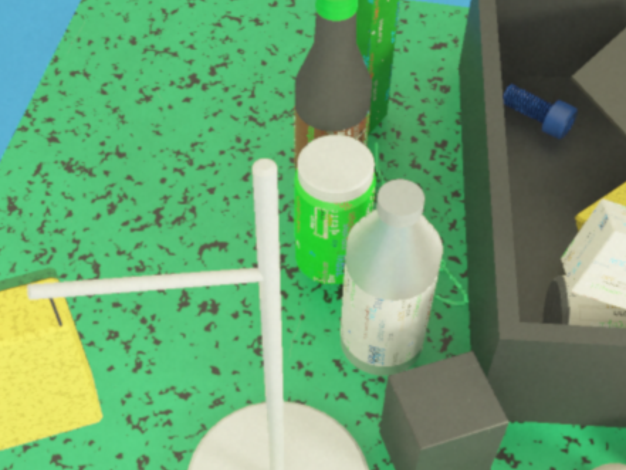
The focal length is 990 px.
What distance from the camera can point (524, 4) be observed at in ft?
2.981

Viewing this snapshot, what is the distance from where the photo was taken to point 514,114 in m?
0.948

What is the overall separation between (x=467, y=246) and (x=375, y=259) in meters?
0.193

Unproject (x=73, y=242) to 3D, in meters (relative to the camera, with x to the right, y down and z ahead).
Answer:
(-0.210, 0.006, 0.858)

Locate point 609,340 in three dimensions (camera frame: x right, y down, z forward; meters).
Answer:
(0.195, 0.070, 0.668)

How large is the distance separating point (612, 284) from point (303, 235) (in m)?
0.239

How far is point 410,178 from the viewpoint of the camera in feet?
2.968

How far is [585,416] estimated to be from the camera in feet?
2.461

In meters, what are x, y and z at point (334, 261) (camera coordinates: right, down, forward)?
(0.017, 0.022, 0.802)

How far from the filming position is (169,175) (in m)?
0.904

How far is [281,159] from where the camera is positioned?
916mm

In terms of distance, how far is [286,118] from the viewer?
0.947m

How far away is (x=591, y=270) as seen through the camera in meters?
0.670

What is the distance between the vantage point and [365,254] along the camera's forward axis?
68.2cm
